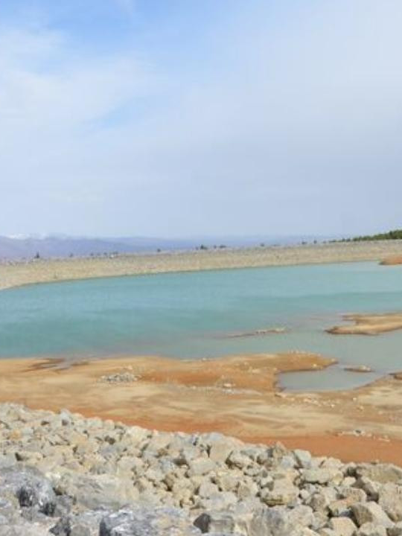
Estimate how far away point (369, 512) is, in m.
5.770
